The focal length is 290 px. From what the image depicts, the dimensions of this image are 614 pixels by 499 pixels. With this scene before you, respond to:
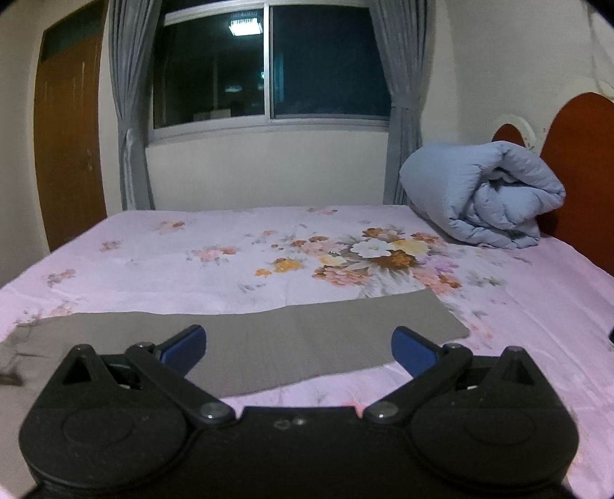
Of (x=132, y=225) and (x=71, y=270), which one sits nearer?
(x=71, y=270)

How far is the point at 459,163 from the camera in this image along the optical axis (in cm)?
69.5

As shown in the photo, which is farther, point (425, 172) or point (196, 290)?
point (425, 172)

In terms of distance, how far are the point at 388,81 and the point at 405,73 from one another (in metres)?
0.119

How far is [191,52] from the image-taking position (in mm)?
1406

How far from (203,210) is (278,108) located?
794mm

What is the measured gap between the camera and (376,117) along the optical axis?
1595 millimetres

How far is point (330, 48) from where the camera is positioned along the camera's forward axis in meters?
1.423

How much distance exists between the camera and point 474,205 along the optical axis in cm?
71.6

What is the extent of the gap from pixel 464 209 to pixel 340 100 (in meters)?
1.217

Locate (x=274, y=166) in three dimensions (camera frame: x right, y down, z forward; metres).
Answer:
(-0.168, -0.577, 1.652)

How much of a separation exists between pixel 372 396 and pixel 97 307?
556 mm

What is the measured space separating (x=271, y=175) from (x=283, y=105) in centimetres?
45.6

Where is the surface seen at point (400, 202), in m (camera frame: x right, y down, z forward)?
(0.584, -0.356, 1.605)

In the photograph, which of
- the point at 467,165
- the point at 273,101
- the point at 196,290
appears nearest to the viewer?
the point at 196,290

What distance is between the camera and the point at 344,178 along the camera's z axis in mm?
1685

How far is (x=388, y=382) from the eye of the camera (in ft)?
1.072

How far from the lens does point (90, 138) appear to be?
58.42 inches

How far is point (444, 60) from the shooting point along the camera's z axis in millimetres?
1349

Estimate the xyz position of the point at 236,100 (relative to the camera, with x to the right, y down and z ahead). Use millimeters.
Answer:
(-410, -1017, 1556)

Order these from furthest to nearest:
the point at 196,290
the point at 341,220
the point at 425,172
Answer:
the point at 341,220, the point at 425,172, the point at 196,290

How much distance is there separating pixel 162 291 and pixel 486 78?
175.3 centimetres
